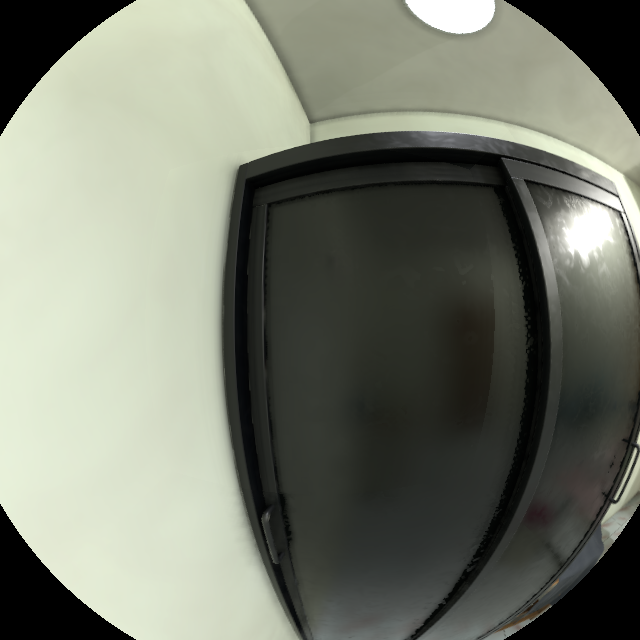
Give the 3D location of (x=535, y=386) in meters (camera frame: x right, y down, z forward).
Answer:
(0.274, 0.085, 0.178)

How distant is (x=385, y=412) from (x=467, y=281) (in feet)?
0.589

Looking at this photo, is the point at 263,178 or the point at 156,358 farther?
the point at 263,178

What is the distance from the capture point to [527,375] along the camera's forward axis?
184 mm

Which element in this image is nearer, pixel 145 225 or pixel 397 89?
pixel 145 225

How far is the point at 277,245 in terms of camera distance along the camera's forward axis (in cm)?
28.4

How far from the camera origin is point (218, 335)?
25.7cm

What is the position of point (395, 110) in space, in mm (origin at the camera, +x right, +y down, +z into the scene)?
(339, -939, 639)

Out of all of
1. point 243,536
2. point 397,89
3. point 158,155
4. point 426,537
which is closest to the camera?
point 158,155

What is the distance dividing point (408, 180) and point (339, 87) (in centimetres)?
81.5

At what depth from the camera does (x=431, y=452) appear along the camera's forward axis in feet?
0.693

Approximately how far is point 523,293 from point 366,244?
21.4cm

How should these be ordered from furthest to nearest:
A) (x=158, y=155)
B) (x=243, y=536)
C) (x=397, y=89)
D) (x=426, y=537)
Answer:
(x=397, y=89) > (x=243, y=536) > (x=426, y=537) > (x=158, y=155)

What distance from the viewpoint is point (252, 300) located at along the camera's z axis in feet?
0.921

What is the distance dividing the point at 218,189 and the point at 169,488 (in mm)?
365

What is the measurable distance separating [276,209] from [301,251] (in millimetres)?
84

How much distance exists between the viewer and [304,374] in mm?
261

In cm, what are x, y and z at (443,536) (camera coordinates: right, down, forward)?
(18.8, 33.0, 18.3)

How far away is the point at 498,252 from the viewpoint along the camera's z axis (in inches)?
8.09

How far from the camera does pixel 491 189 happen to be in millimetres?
208

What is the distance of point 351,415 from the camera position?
0.794 ft

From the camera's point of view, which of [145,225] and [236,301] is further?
[236,301]
